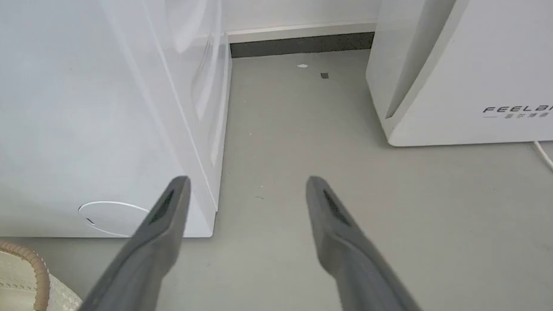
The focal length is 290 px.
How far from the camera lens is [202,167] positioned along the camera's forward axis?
0.378m

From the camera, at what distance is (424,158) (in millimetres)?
547

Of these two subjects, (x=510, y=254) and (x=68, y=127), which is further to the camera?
(x=510, y=254)

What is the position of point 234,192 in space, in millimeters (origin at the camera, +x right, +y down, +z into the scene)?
(-74, 65, 510)

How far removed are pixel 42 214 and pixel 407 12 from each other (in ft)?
1.889

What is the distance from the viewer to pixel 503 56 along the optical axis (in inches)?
15.36

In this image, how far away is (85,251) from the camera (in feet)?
1.416

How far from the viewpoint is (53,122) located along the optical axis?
23.0 cm

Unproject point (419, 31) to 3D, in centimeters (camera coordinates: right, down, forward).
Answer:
(18.7, -16.3, 41.5)

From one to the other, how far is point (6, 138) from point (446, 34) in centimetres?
48.5

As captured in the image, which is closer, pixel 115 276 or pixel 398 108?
pixel 115 276

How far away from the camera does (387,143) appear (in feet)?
1.872

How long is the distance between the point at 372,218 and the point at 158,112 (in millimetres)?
372

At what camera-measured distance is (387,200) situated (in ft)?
1.632

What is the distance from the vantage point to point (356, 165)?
1.775 feet

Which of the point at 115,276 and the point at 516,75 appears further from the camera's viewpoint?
the point at 516,75

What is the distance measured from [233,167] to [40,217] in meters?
0.309

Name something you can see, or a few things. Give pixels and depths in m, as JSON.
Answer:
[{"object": "white FEELBIRD appliance", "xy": [487, 46], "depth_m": 0.378}, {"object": "washing machine", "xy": [42, 105], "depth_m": 0.214}]
